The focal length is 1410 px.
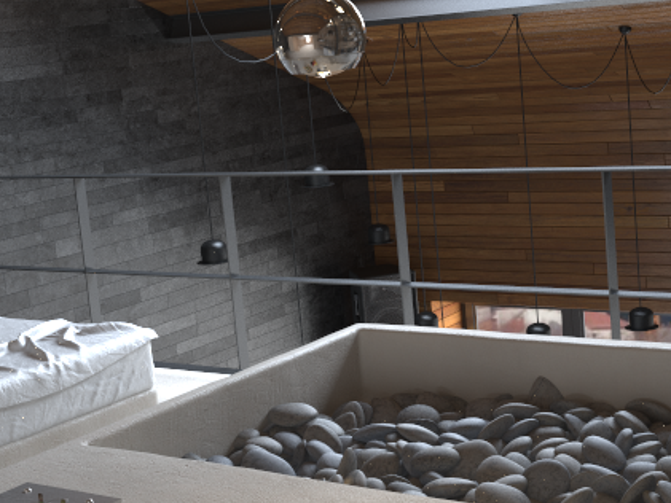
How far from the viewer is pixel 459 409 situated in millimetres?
4285

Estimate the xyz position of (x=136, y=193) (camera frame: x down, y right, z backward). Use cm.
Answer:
(-38, -131, -927)

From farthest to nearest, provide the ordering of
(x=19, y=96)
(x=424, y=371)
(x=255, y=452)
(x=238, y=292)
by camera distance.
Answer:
(x=19, y=96)
(x=238, y=292)
(x=424, y=371)
(x=255, y=452)

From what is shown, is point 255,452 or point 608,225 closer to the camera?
point 255,452

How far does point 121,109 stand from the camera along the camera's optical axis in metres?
9.14

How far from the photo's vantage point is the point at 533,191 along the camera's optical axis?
35.0ft

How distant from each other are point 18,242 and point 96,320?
1.59 metres

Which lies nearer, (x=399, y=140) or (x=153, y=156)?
(x=153, y=156)

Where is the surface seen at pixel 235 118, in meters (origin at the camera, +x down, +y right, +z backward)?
(-0.95, -0.72, -10.09)

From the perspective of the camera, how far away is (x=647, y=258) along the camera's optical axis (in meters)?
10.2

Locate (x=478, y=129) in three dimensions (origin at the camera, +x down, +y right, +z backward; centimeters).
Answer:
(-93, 109, -1077)

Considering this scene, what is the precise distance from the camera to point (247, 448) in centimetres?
387

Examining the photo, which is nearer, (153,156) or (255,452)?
(255,452)

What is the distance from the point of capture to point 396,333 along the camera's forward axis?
444 cm

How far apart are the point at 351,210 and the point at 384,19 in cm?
304

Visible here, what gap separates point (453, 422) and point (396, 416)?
0.24 meters

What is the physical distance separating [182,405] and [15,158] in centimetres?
491

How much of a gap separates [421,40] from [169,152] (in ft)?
6.05

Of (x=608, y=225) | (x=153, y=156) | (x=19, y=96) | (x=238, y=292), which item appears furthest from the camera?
(x=153, y=156)

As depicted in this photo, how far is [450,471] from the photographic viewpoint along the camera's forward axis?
3572mm

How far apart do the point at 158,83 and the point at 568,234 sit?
328 centimetres

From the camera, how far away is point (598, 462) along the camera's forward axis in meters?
3.54

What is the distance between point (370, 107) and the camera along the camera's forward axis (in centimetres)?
1109
